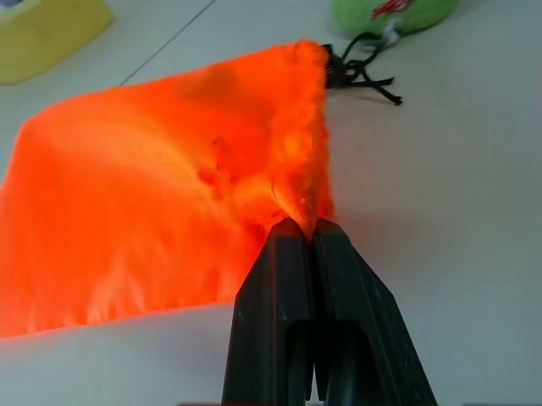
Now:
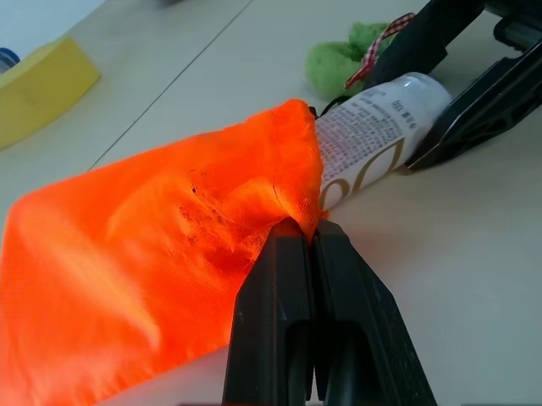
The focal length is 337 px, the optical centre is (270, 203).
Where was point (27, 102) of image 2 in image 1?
[36, 35]
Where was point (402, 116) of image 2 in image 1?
moved
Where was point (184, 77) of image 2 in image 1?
[199, 16]
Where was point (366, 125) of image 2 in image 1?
moved
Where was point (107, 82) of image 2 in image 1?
[119, 21]
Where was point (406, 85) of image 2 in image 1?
moved
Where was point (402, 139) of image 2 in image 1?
moved
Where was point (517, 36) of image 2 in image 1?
out of view
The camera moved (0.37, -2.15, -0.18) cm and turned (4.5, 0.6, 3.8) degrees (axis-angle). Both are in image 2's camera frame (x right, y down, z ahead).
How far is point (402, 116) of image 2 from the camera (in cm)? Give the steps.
Match in image 1: it moved, so can't triangulate
Estimated depth ~ 14.8 cm
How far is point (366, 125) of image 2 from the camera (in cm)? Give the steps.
Match in image 1: it moved, so can't triangulate
Estimated depth ~ 14.8 cm
